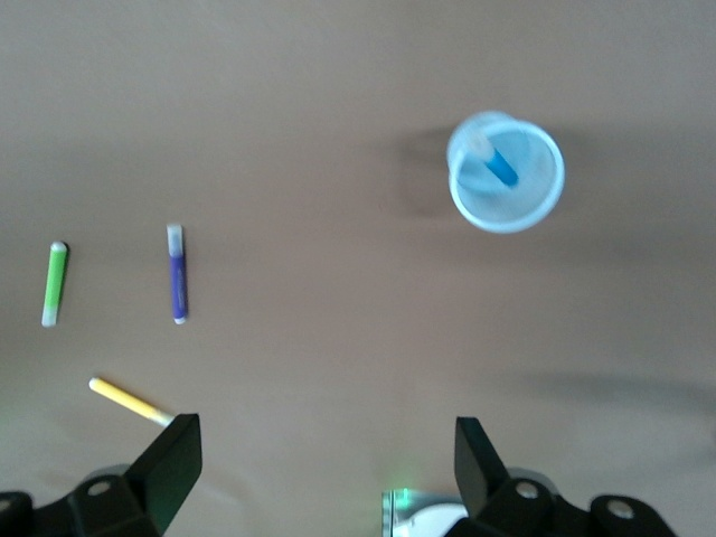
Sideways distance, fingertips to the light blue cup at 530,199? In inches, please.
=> right 6.5 in
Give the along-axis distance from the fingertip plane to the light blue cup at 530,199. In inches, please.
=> 9.3 in
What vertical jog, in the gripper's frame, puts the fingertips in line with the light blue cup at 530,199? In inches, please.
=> up 3.8 in
